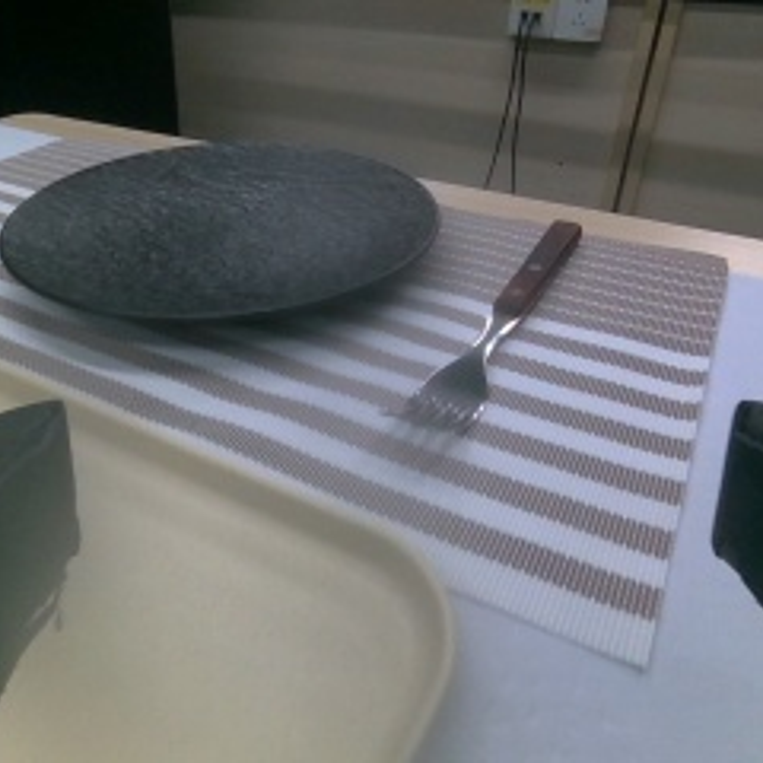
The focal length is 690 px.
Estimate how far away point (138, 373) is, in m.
0.262
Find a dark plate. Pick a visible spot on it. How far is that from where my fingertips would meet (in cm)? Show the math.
Where the fingertips would meet: at (386, 434), depth ≈ 11.2 cm
Dark plate: at (214, 230), depth ≈ 35.1 cm
Forward = object depth - fingertip depth = 35.1 - 11.2 = 23.9 cm
Right of the fingertips ≈ -6.8 cm
Down from the fingertips ≈ -8.6 cm
Straight-line distance = sqrt(forward^2 + right^2 + down^2) = sqrt(23.9^2 + (-6.8)^2 + (-8.6)^2) = 26.3 cm
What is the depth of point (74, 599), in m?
0.178
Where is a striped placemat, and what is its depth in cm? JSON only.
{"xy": [532, 500], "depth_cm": 20.7}
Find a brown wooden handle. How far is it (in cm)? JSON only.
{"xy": [551, 252], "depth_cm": 32.4}
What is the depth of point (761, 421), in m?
0.076
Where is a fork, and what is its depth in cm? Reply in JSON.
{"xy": [443, 405], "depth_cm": 24.4}
